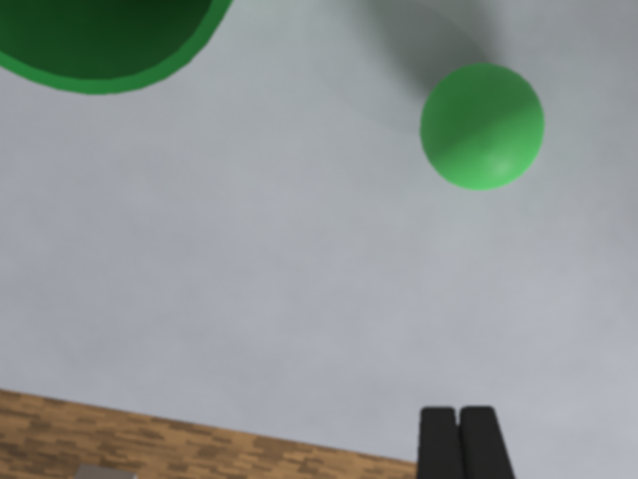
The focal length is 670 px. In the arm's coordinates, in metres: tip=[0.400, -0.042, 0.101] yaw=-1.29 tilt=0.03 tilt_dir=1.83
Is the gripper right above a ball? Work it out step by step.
Ball: pixel (482, 126)
Where the gripper would land: (437, 172)
Gap right in the image: about 0.012 m
Gap up in the image: about 0.034 m
Image right, in the arm's axes = (cos(yaw), sin(yaw)) = (cos(-1.29), sin(-1.29)) = (0.277, -0.961)
Image up, in the arm's axes = (-sin(yaw), cos(yaw)) = (0.961, 0.277)
Move = gap right * image right + gap up * image up = 0.012 * (0.277, -0.961) + 0.034 * (0.961, 0.277) = (0.036, -0.002) m
New position = tip + move = (0.400, -0.042) + (0.036, -0.002) = (0.436, -0.044) m
Length of the move = sqrt(0.036^2 + (-0.002)^2) = 0.036 m
Lined up (within 0.02 m)? 0.036 >= 0.02, so no
